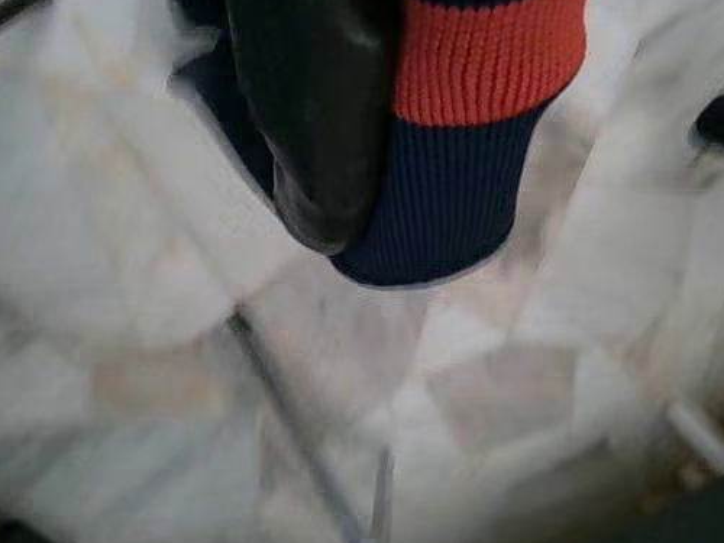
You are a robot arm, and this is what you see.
The estimated distance from the spot at pixel [242, 314] to the navy-and-red knit cuff @ [472, 86] is 78.3 cm.
Along the camera's viewing axis, the spot at pixel [242, 314] is 82.0 cm out.
From the camera's viewpoint, the closer of the spot at pixel [626, 336] and the spot at pixel [511, 109] is the spot at pixel [511, 109].
The z-distance from the camera to the navy-and-red knit cuff @ [472, 86] is 6.3 cm.
The camera sees the spot at pixel [398, 391] at a depth of 96.0 cm.
Between the spot at pixel [540, 62] and the spot at pixel [203, 448], the greater distance from the camera belongs to the spot at pixel [203, 448].
From the viewpoint of this photo, the spot at pixel [577, 254] is 90.3 cm away.
The real-world distance between the spot at pixel [577, 254] and the spot at pixel [203, 448] is approximately 66.1 cm.
